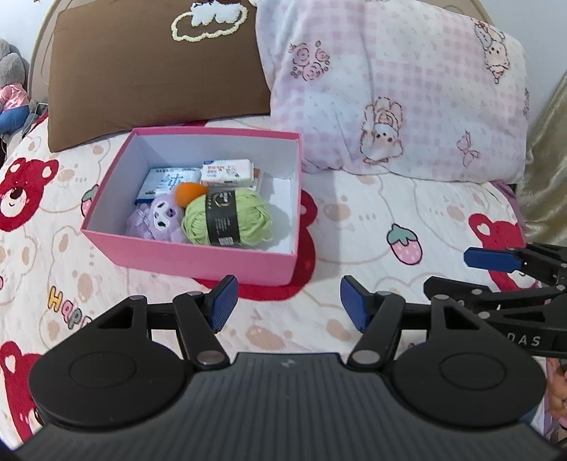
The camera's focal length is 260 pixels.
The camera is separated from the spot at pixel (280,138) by 15.6 in.
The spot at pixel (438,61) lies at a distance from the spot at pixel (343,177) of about 12.3 in.
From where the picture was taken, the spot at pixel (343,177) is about 19.3 in away.
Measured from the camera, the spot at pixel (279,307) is 13.9 in away.
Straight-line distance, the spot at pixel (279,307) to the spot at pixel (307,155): 10.4 in.
